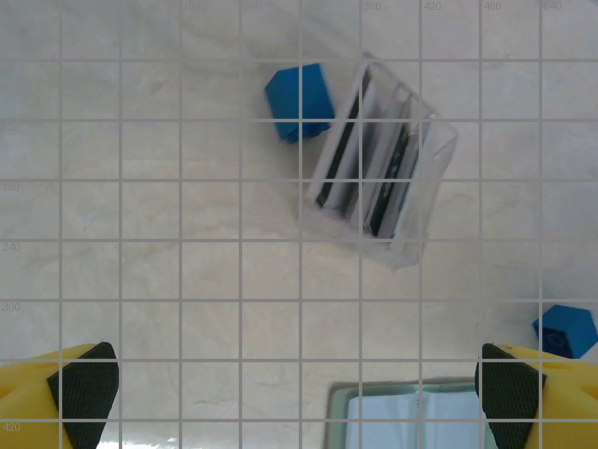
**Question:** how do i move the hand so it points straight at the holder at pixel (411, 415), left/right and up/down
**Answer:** Right: 9.3 centimeters and down: 19.0 centimeters

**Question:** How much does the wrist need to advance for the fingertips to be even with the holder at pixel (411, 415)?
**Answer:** Around 12.5 centimeters

